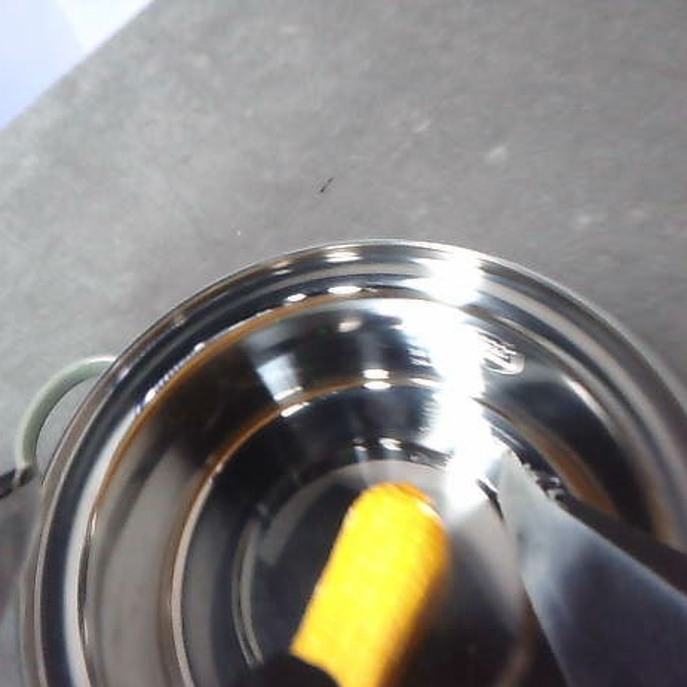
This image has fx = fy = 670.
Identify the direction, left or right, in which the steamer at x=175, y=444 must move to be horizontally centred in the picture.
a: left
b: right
b: right
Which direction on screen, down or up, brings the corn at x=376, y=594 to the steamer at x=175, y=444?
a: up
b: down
a: up
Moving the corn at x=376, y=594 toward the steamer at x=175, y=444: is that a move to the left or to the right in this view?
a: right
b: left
b: left
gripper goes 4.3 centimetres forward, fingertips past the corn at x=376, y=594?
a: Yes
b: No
b: No
